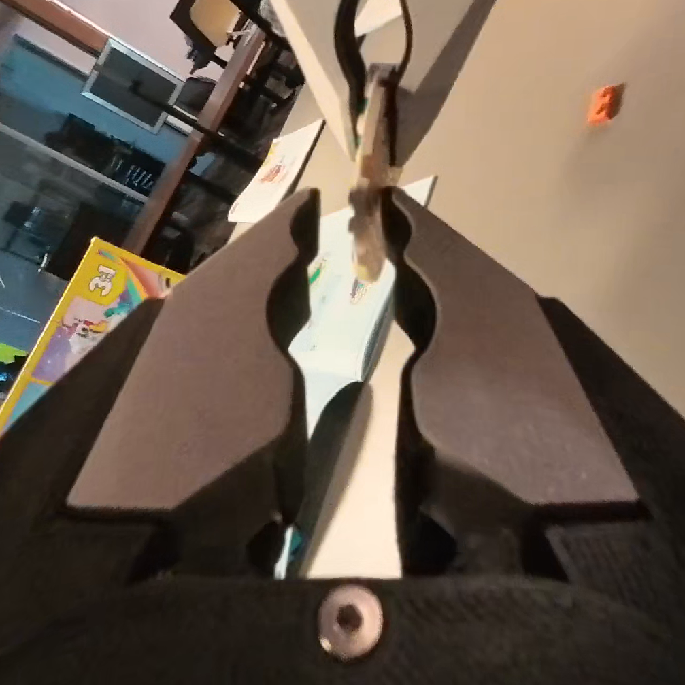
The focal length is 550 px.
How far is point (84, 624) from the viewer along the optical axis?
0.184ft

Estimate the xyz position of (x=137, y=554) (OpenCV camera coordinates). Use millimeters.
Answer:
(-22, 21, 64)

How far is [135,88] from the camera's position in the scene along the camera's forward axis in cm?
197.9

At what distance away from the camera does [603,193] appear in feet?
0.657

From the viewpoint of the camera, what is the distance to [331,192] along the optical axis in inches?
17.57

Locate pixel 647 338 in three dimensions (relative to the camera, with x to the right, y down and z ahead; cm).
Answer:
(9.4, -0.4, 16.8)

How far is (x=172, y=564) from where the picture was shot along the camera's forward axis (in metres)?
0.069

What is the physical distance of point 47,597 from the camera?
0.201ft

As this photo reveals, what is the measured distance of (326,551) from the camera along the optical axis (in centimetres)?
26.8

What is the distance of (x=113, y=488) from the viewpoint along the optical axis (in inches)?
2.75

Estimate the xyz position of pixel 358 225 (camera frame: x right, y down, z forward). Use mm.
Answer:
(4, -32, 137)

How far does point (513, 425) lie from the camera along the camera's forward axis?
7.6 centimetres
